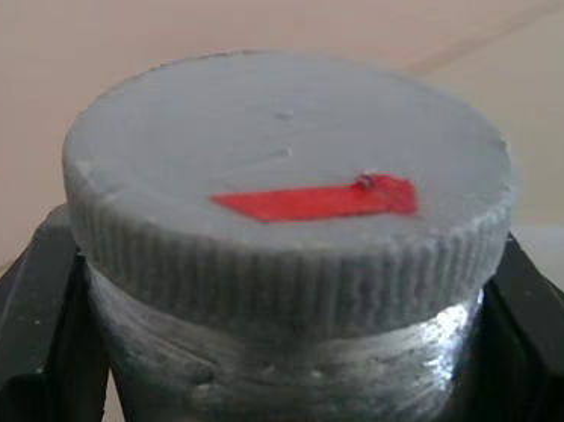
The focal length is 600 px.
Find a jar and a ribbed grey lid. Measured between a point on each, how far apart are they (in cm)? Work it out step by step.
Jar: pixel (248, 327), depth ~ 5.5 cm
Ribbed grey lid: pixel (191, 130), depth ~ 6.7 cm
Gap across the image ~ 2.0 cm
Depth gap = 6.7 - 5.5 = 1.2 cm
Total distance = sqrt(gap across the image**2 + depth gap**2) = sqrt(2.0**2 + 1.2**2) = 2.3 cm
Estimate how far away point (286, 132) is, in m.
0.07
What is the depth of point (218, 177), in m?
0.06
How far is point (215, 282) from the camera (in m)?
0.05
